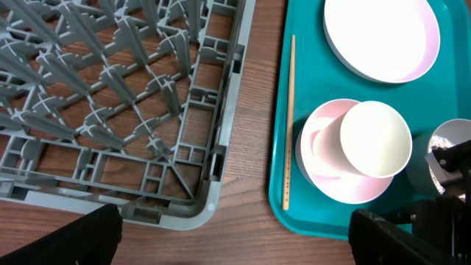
Which direction on screen, down or up, brings the pink bowl seen at (x=354, y=188) to the white cup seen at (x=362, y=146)?
Up.
Right or left: which way would the pink bowl seen at (x=354, y=188) need to move to be horizontally centred in the frame?
Left.
The pink bowl seen at (x=354, y=188) needs to end up where the thin wooden stick seen at (x=287, y=185) is; how far left/right, up/down and forward/back should it go by the camera's axes? No need to be exact.
Left 74 millimeters, up 0 millimeters, forward 19 millimeters.
Which side should the gripper move toward to increase its distance from the white cup?
Left.
Does a 50 millimeters forward stroke of the gripper carry the fingertips past the white cup? (Y/N)
N.
